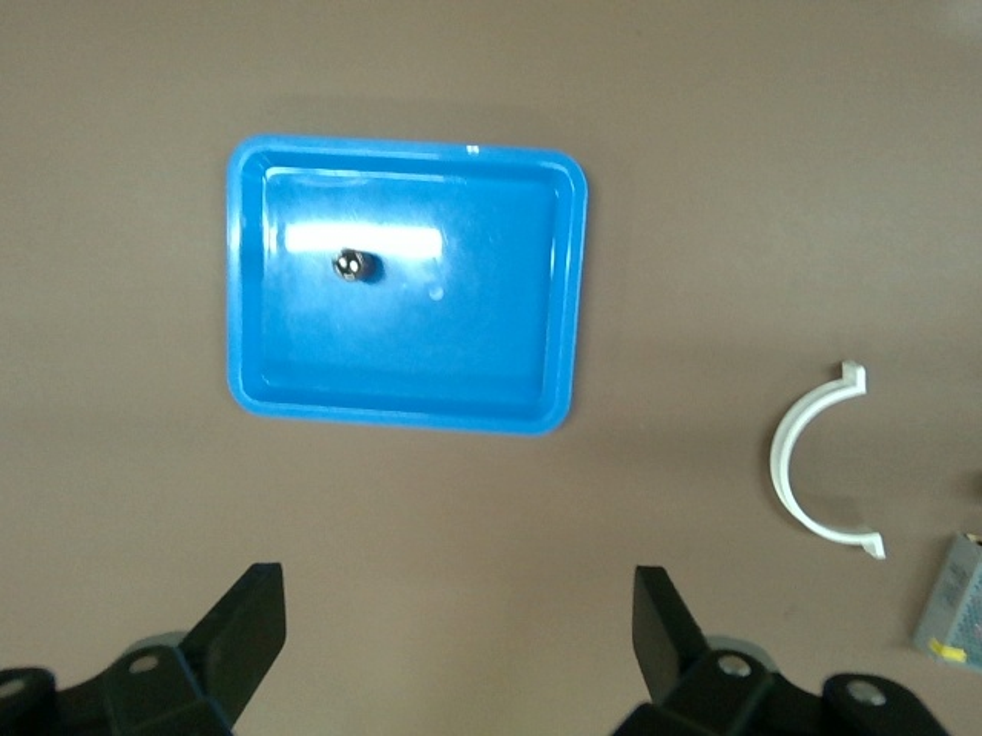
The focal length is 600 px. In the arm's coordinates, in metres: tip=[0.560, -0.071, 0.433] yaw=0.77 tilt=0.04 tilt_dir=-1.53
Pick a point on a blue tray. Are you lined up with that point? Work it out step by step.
Blue tray: pixel (451, 330)
Spot straight below the gripper: (496, 386)
Error right in the image ~ -0.043 m
Error up in the image ~ 0.057 m
Image right, in the arm's axes = (cos(yaw), sin(yaw)) = (cos(0.77), sin(0.77)) = (0.718, 0.696)
Image up, in the arm's axes = (-sin(yaw), cos(yaw)) = (-0.696, 0.718)
Move = error right * image right + error up * image up = -0.043 * (0.718, 0.696) + 0.057 * (-0.696, 0.718) = (-0.071, 0.011) m
Target = tip + move = (0.560, -0.071) + (-0.071, 0.011) = (0.489, -0.060) m
Length of the move = sqrt((-0.071)**2 + 0.011**2) = 0.072 m
Lined up (within 0.02 m)? 0.072 >= 0.02, so no
